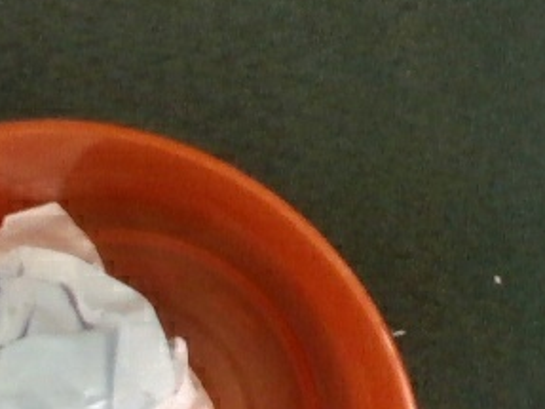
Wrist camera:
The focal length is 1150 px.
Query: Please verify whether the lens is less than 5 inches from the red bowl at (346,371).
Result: no
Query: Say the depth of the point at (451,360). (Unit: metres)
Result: 0.229 metres
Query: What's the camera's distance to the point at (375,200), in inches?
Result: 9.0 inches
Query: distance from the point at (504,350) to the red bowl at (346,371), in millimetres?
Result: 36 millimetres
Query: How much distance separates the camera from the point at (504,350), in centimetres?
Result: 22.8 centimetres
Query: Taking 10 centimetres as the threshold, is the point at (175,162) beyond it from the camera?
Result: yes
